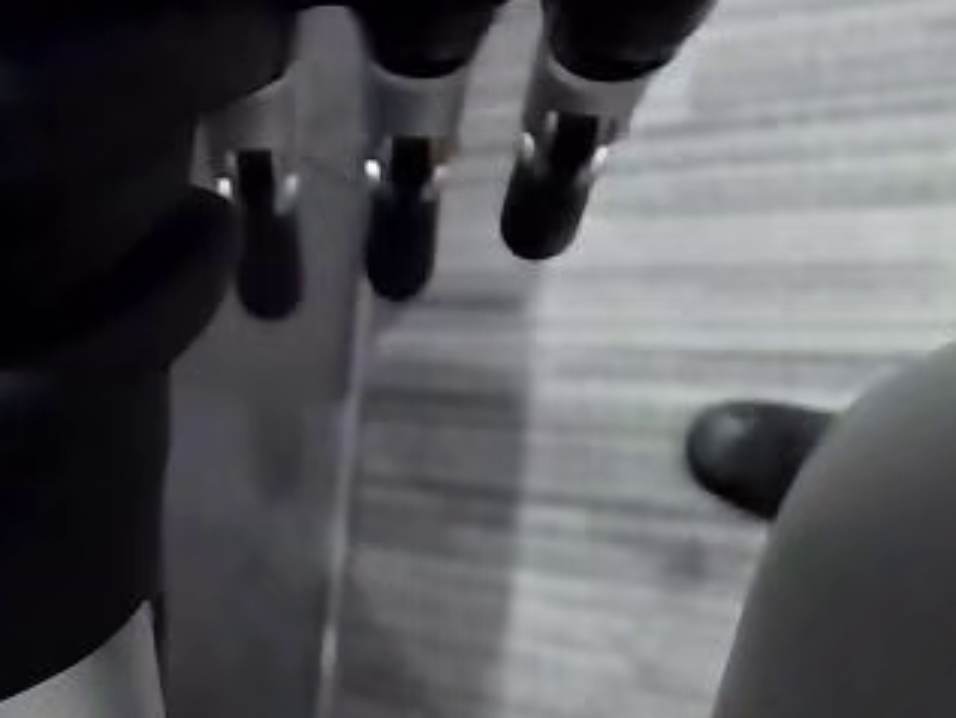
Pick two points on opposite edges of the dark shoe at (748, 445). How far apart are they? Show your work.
Physical size ~ 6.6 cm
Edge pixels: (722, 499), (771, 402)
Size in the image = sqrt((771 - 722)**2 + (499 - 402)**2) = 109 px
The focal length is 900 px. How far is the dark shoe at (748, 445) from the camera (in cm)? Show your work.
Distance = focal length * physical size / size in the image = 900 * 6.6 / 109 = 54.5 cm
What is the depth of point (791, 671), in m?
0.165
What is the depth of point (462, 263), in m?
0.658
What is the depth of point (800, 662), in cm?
16.5
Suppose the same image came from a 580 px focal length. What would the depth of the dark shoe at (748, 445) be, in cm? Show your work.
Distance = focal length * physical size / size in the image = 580 * 6.6 / 109 = 35.1 cm
